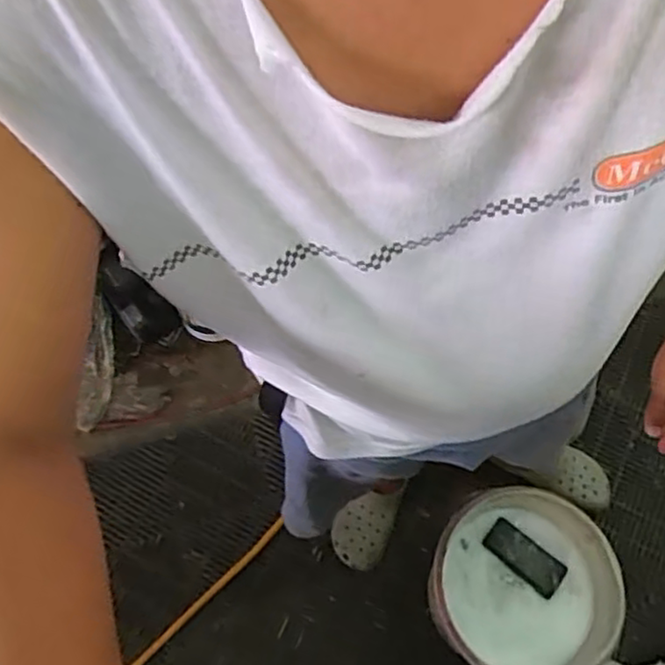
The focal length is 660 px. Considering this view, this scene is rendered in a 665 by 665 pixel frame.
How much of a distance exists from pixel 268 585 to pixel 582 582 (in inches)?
23.78

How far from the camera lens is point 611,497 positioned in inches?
55.12

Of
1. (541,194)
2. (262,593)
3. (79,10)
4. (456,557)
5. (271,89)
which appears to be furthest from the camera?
(262,593)

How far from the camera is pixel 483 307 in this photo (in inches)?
14.21

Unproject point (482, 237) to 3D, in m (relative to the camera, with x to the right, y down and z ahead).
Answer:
(0.074, -0.047, 0.322)

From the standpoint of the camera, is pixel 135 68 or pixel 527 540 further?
pixel 527 540

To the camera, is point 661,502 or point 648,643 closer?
point 648,643

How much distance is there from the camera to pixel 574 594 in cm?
114.8

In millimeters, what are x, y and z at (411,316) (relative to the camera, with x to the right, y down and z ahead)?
(43, -9, 361)

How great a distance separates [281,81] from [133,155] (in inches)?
2.81

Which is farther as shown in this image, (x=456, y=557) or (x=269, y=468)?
(x=269, y=468)

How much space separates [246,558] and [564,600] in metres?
0.625

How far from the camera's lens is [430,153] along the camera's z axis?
0.255 meters

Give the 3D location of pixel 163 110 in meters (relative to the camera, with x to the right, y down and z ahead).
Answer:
(-0.062, -0.081, 0.242)

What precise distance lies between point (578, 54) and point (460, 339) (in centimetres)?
17.8

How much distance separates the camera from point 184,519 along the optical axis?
4.622 feet

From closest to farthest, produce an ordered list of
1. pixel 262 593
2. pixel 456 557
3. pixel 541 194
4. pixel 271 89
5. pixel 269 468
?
pixel 271 89
pixel 541 194
pixel 456 557
pixel 262 593
pixel 269 468

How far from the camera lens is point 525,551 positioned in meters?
1.195

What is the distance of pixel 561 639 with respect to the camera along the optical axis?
1.114 meters

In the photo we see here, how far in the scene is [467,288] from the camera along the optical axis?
35.0 cm

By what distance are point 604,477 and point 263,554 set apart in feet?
2.397

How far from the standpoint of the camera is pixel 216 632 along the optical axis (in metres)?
1.308

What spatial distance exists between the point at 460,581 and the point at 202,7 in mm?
1125
